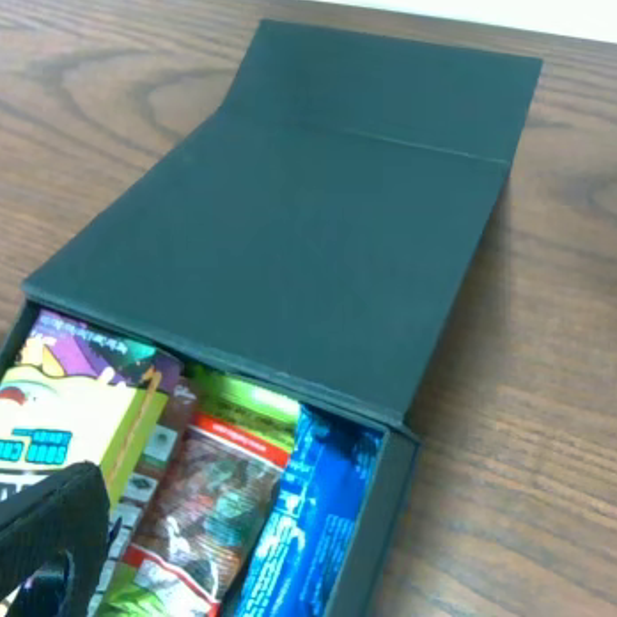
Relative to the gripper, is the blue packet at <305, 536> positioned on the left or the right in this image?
Left.
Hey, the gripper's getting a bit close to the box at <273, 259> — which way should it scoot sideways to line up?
Left.
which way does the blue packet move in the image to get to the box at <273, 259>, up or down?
Up.
